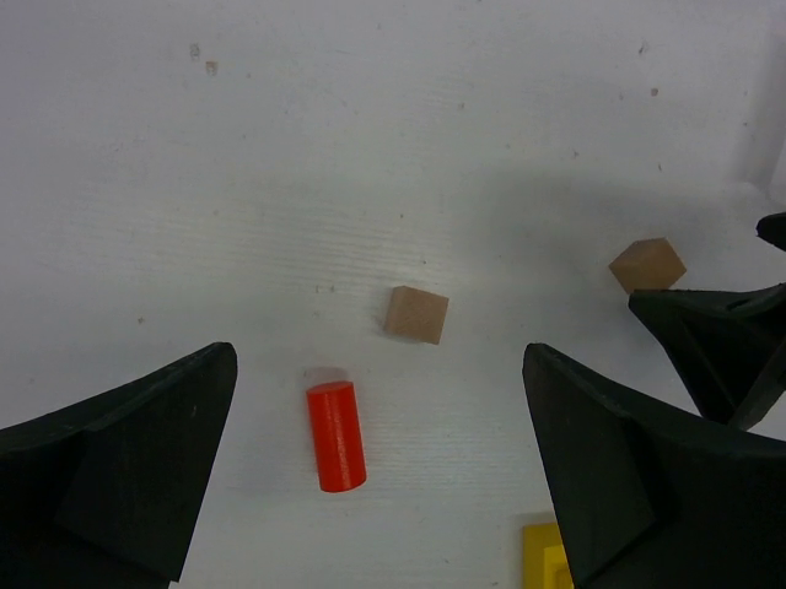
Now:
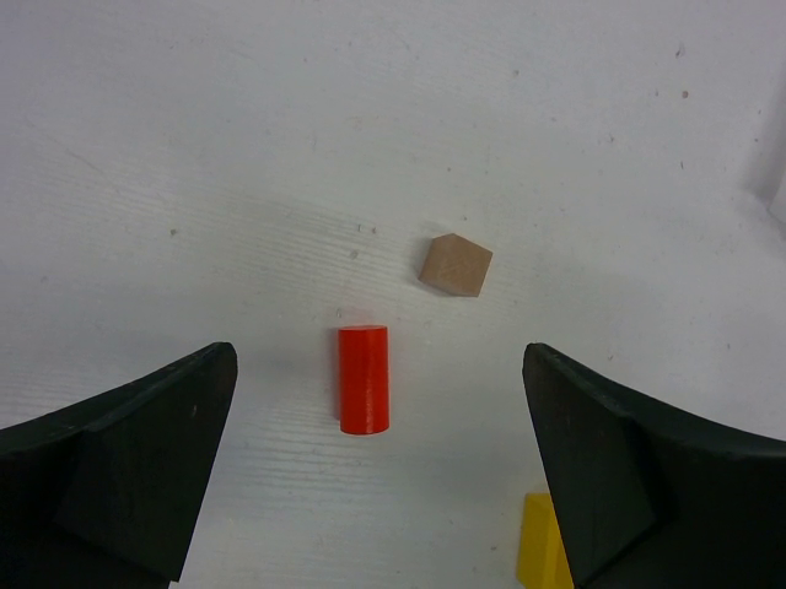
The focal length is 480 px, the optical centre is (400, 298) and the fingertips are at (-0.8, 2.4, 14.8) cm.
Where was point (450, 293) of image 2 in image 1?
[413, 342]
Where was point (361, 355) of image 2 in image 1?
[330, 413]
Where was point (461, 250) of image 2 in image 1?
[415, 302]
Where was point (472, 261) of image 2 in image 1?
[427, 311]
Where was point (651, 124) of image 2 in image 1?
[618, 130]
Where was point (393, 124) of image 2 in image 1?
[339, 182]
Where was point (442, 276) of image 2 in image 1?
[401, 328]
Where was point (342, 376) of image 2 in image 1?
[311, 436]
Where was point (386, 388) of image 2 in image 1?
[359, 442]
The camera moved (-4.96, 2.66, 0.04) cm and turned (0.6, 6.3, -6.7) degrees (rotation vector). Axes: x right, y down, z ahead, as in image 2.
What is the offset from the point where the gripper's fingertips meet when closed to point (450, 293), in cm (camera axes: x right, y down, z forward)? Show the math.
In image 1: (413, 342)
Lens distortion: small
Corrected for the turn = (413, 342) rotated by (-0.6, -6.3, 6.7) degrees = (355, 345)
Disparity in x = 355 − 450 = -95 px
Pixels from centre = 355 − 400 = -45 px
Depth = (focal length × move right − pixels from centre × move ahead) / disparity = (480 × (-4.96) − (-45) × 0.04) / (-95) = (-2380.8 − (-1.8)) / (-95) = -2379 / (-95) = 25.0 cm
Right of the camera = (x − centre x) × depth / focal length = (450 − 400) × 25.0 / 480 = 2.6 cm
Down from the camera = (y − centre y) × depth / focal length = (293 − 298) × 25.0 / 480 = -0.3 cm
From the fingertips = (right, down, depth) − fingertips = (2.6, -0.3, 25.0) − (-0.8, 2.4, 14.8) = (3.4, -2.7, 10.2) cm
Between the fingers? no
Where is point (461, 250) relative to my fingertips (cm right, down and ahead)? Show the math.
In image 1: (415, 302)
Lens distortion: small
Corrected for the turn = (415, 302) rotated by (-0.6, -6.3, 6.7) degrees = (361, 306)
Disparity in x = 361 − 461 = -100 px
Pixels from centre = 361 − 400 = -39 px
Depth = (focal length × move right − pixels from centre × move ahead) / disparity = (480 × (-4.96) − (-39) × 0.04) / (-100) = (-2380.8 − (-1.56)) / (-100) = -2379.24 / (-100) = 23.8 cm
Right of the camera = (x − centre x) × depth / focal length = (461 − 400) × 23.8 / 480 = 3.0 cm
Down from the camera = (y − centre y) × depth / focal length = (250 − 298) × 23.8 / 480 = -2.4 cm
From the fingertips = (right, down, depth) − fingertips = (3.0, -2.4, 23.8) − (-0.8, 2.4, 14.8) = (3.8, -4.8, 9.0) cm
Between the fingers? no
